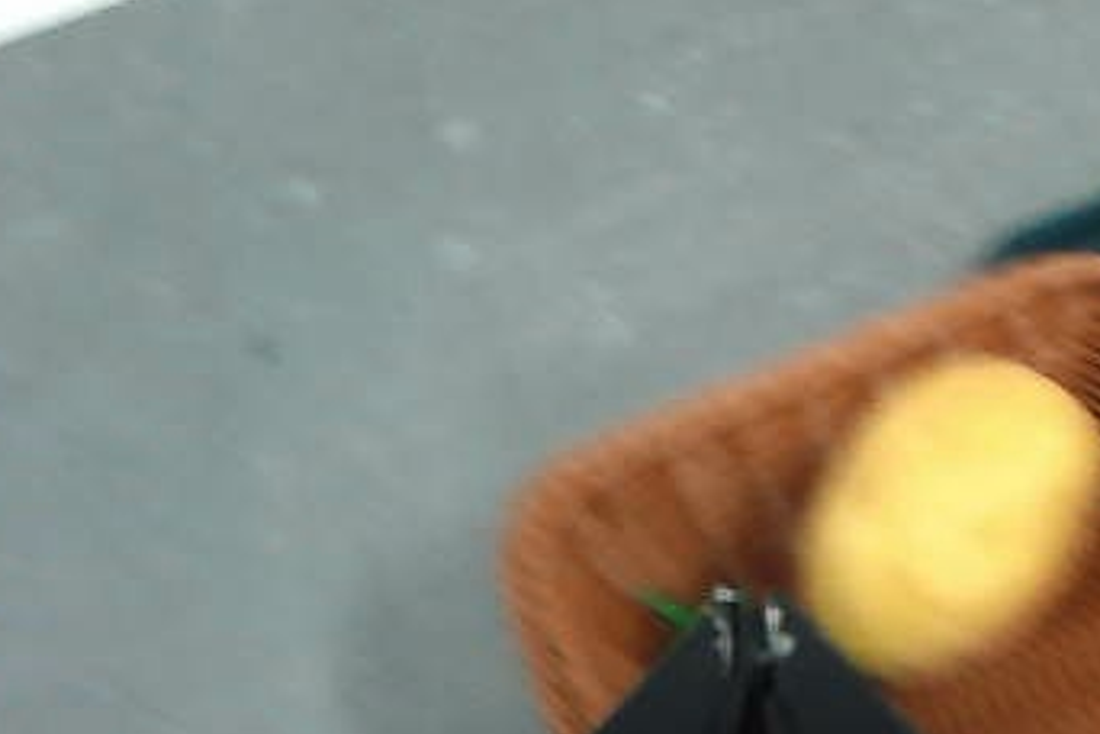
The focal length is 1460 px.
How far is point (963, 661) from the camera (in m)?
0.389
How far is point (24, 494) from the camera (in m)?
0.501
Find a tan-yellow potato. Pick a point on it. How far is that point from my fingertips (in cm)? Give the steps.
Where the fingertips would meet: at (750, 645), depth ≈ 13.3 cm
Tan-yellow potato: at (953, 516), depth ≈ 35.1 cm
Forward = object depth − fingertip depth = 35.1 − 13.3 = 21.8 cm
Right of the fingertips ≈ 4.9 cm
Down from the fingertips ≈ 1.3 cm
Distance = √(forward² + right² + down²) = √(21.8² + 4.9² + 1.3²) = 22.4 cm
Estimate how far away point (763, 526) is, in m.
0.418
